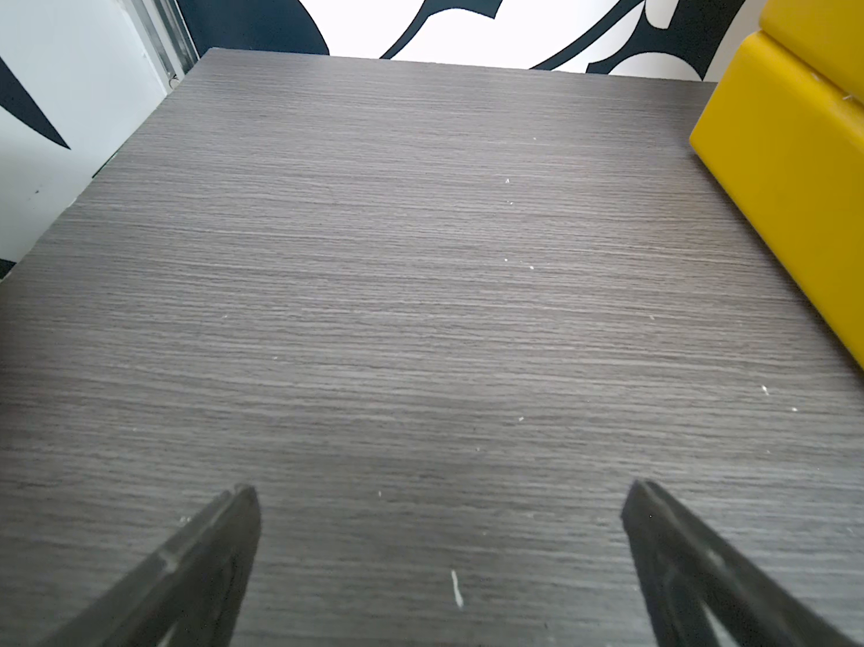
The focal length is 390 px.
- Which direction and how far sideways to align the fingertips with the yellow box at pixel <860, 211>?
[1] left: 19.7cm
[2] right: 19.7cm
- [2] right: 19.7cm
- up or down in the picture so the gripper points at the yellow box at pixel <860, 211>
[1] down
[2] up
- [2] up
